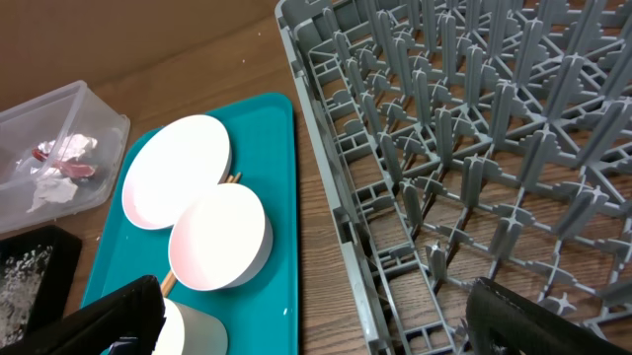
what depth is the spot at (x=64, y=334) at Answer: About 6.1 cm.
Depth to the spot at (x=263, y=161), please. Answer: About 43.4 cm from the camera.
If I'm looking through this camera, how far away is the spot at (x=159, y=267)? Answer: It's roughly 41.2 cm from the lens.
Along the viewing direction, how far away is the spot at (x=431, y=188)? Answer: Roughly 31.6 cm from the viewpoint.
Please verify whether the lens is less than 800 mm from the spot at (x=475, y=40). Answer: Yes
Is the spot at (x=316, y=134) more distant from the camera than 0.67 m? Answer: No
